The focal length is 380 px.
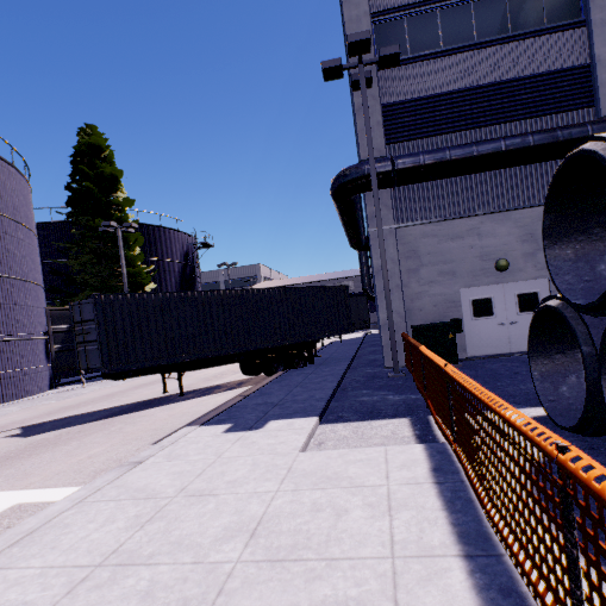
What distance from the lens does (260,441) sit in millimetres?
6249

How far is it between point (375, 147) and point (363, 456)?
12031 mm

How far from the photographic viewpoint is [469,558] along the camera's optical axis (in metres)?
2.60

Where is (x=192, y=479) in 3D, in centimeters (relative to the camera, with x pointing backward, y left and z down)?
(-494, 144, 233)

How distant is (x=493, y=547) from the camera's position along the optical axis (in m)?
2.69

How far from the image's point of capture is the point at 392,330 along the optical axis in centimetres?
1191

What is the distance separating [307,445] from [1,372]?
16760 millimetres

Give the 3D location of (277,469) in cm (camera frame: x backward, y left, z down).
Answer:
(-486, 31, 219)

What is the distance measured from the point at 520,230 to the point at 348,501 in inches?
500

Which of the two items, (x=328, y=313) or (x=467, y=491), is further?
(x=328, y=313)

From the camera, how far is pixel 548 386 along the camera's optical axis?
6.08 m

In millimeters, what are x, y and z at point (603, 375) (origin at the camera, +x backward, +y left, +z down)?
(-4203, -3493, 848)

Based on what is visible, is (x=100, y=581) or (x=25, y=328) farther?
(x=25, y=328)

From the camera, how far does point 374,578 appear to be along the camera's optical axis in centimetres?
255

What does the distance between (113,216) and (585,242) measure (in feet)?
98.9

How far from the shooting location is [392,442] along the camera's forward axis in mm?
5738

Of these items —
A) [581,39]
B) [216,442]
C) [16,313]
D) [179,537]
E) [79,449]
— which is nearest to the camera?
[179,537]

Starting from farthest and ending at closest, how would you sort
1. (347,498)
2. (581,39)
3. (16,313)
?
(16,313) → (581,39) → (347,498)

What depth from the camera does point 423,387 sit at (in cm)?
799

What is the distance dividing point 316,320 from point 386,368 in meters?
4.60

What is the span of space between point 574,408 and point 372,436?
10.5 ft

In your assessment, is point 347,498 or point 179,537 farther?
point 347,498

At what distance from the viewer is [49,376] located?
22145 millimetres
